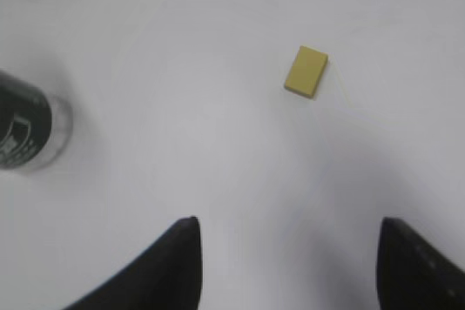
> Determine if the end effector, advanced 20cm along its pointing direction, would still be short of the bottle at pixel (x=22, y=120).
no
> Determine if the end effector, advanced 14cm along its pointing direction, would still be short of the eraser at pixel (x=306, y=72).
yes
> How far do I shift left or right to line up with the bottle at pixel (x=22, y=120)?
left by 15.1cm
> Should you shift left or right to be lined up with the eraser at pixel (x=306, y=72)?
right
